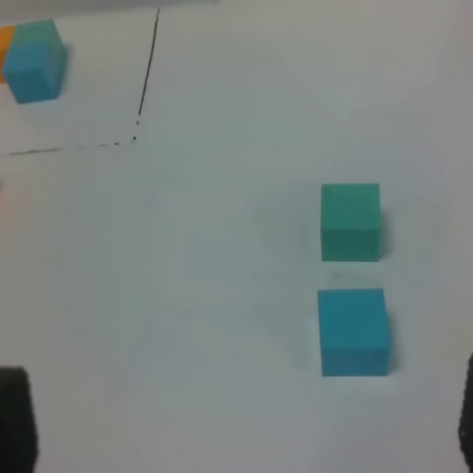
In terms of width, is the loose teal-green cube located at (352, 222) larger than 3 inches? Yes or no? No
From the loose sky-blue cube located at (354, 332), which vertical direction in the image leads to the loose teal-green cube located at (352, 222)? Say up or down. Up
